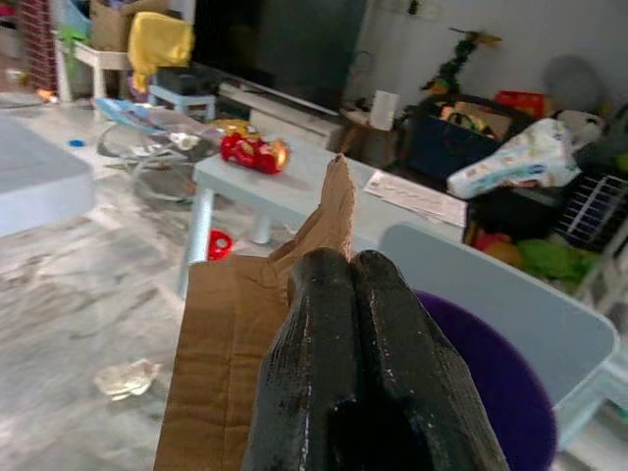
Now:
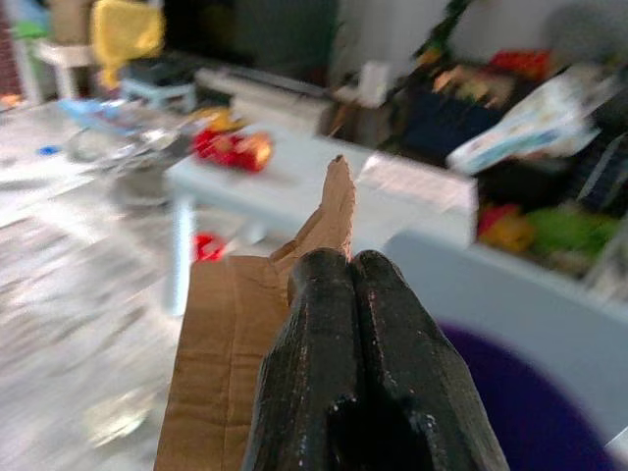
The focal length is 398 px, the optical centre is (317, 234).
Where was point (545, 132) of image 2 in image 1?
[536, 165]
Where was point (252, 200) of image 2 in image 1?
[270, 196]
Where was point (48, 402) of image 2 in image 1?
[67, 361]
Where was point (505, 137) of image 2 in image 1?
[500, 166]
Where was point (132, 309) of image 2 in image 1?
[148, 289]
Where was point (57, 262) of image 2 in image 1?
[80, 242]
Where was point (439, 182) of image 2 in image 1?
[437, 199]
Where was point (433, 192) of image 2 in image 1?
[429, 207]
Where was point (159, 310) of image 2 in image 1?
[172, 293]
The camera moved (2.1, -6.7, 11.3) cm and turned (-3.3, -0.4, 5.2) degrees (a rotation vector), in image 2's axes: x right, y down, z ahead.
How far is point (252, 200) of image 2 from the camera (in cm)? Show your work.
Match in image 1: (270, 196)
Lens distortion: small
With the camera's turn undone = (270, 196) rotated by (3.3, 0.4, -5.2) degrees = (268, 177)
Shift in y = 177 - 200 = -23 px
Pixels from centre = 177 - 234 = -57 px
Depth = (focal length * move down - pixels from centre * move ahead) / shift = (398 * (-6.7) - (-57) * 11.3) / (-23) = (-2666.6 - (-644.1)) / (-23) = -2022.5 / (-23) = 87.9 cm
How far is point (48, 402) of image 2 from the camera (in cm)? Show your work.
Match in image 1: (67, 361)
Lens distortion: small
With the camera's turn undone = (67, 361) rotated by (3.3, 0.4, -5.2) degrees = (87, 357)
Shift in y = 357 - 402 = -45 px
Pixels from centre = 357 - 234 = 123 px
Depth = (focal length * move down - pixels from centre * move ahead) / shift = (398 * (-6.7) - 123 * 11.3) / (-45) = (-2666.6 - 1389.9) / (-45) = -4056.5 / (-45) = 90.1 cm
